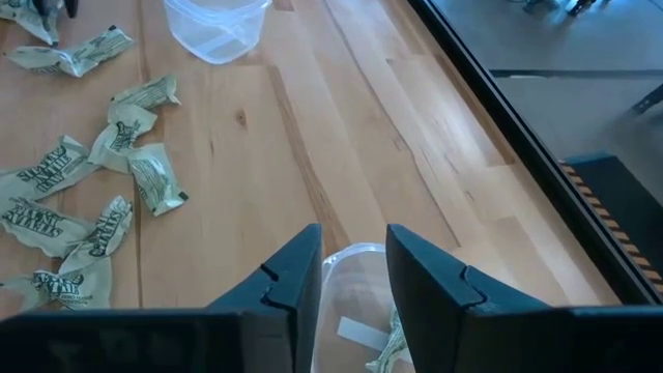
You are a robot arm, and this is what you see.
Question: If objects in the photo were listed from top to bottom, which of the green-and-white wrapper at (75,60) or the candy wrapper at (99,245) would come earlier?
Answer: the green-and-white wrapper

Question: With pixel rows counted downward from the top edge, which has the smaller row number, the green-and-white wrapper at (75,60) or the small pale green wrapper at (164,197)?
Answer: the green-and-white wrapper

